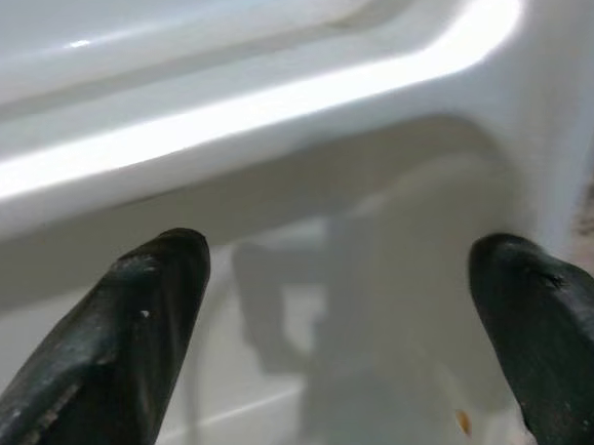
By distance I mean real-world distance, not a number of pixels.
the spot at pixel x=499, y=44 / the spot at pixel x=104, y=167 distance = 0.08 meters
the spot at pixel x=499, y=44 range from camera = 0.08 meters
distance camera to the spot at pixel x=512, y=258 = 0.08 meters
